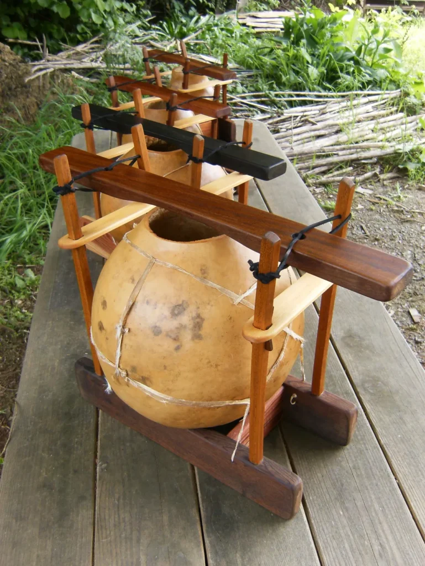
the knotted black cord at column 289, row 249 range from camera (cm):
85
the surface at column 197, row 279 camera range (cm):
93
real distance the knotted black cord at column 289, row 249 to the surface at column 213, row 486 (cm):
37
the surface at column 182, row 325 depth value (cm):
93
